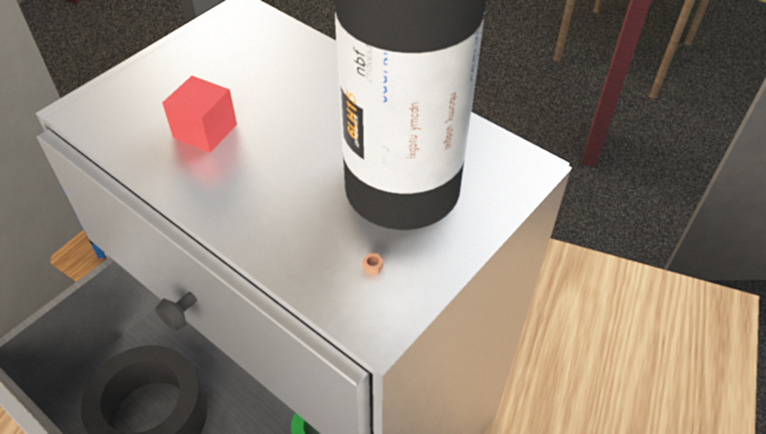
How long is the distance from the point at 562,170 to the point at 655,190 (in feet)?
6.136

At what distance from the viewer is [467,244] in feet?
1.639

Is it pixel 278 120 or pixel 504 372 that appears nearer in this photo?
pixel 278 120

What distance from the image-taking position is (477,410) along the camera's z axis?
763 millimetres

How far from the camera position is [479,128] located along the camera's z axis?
0.576 meters

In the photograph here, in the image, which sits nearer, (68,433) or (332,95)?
(332,95)

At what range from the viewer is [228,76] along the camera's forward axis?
24.28 inches

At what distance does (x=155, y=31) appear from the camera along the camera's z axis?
9.167ft

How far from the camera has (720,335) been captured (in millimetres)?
976

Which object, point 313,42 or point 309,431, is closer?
point 313,42

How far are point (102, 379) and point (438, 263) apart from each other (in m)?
0.403

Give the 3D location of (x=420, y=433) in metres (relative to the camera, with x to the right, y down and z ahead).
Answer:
(0.032, 0.184, 0.599)

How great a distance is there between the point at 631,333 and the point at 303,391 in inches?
24.00

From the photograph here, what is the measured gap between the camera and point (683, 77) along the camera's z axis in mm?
2628

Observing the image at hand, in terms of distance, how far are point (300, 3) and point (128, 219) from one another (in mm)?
2536

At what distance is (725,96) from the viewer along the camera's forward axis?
256.0 centimetres

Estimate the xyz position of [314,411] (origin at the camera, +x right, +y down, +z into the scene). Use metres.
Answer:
(-0.052, 0.148, 0.536)
